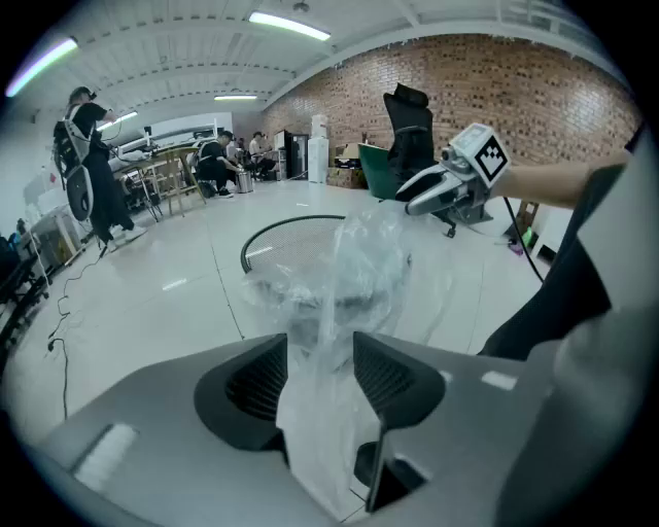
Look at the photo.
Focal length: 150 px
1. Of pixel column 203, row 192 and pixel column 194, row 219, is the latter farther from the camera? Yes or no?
No
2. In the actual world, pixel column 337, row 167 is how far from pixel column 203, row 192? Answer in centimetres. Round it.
approx 223 cm
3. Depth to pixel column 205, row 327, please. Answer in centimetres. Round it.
36 cm or so.
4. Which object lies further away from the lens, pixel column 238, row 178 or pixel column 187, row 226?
It would be pixel column 238, row 178.
